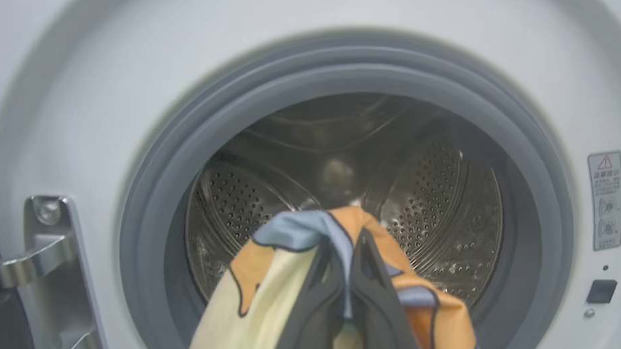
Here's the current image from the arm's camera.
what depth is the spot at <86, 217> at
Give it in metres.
around 0.201 m

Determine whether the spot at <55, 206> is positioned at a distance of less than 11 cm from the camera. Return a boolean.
false

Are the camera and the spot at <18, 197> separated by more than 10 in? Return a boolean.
false

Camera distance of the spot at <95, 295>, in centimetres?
around 21.8 cm

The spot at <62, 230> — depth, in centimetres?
around 20.1 cm

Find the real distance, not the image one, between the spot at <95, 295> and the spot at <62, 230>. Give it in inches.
around 1.9 in

